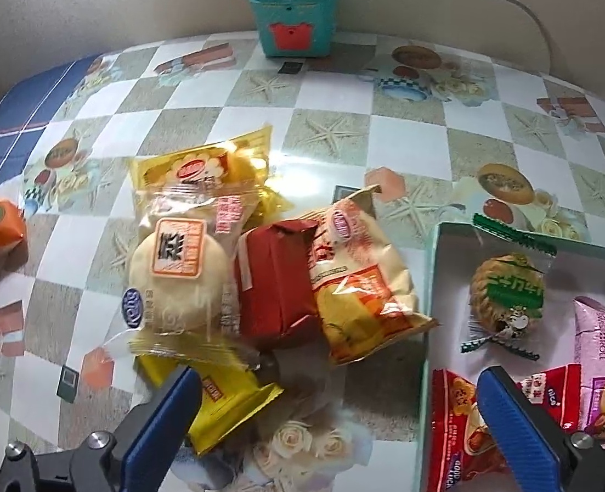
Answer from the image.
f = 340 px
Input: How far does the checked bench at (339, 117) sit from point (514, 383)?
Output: approximately 24.6 cm
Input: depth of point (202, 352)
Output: approximately 15.8 cm
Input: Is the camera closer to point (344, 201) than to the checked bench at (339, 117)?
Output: yes
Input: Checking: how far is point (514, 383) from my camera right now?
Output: approximately 8.5 cm
